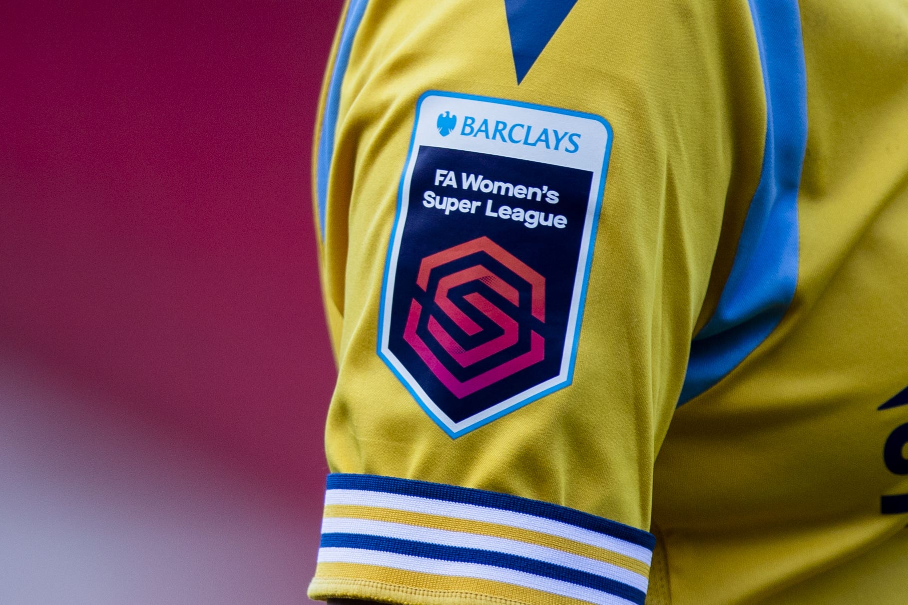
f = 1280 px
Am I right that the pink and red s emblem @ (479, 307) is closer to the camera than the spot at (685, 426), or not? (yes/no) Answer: yes
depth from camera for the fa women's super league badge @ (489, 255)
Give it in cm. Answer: around 37.2 cm
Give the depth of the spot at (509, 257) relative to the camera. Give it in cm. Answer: around 37.2 cm
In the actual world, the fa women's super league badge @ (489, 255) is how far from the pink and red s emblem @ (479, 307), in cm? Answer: around 1.6 cm
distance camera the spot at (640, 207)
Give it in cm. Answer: around 37.8 cm
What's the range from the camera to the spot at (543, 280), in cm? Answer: around 37.1 cm
